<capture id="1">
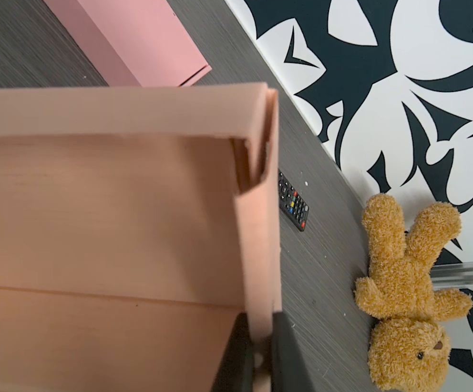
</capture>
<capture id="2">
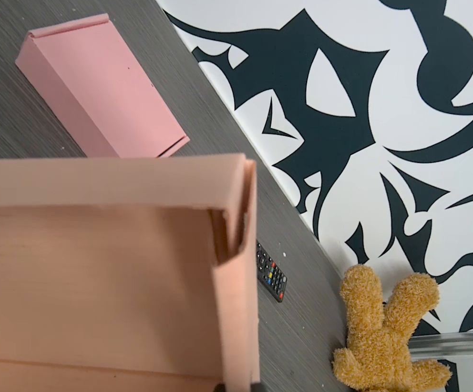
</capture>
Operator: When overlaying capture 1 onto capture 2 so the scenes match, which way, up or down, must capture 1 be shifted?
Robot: down
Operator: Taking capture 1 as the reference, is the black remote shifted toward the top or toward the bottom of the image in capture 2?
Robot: toward the bottom
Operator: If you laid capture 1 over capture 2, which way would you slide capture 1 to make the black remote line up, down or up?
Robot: down
